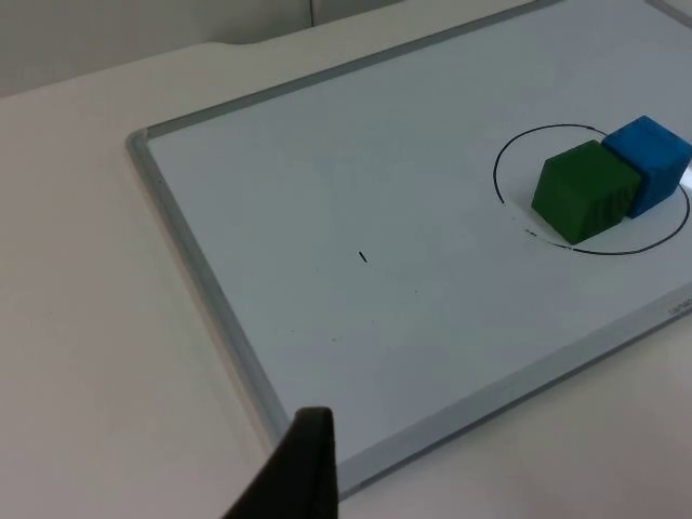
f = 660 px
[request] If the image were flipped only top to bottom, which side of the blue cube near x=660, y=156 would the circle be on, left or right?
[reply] Left
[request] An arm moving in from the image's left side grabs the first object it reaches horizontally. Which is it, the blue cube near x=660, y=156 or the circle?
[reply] The circle
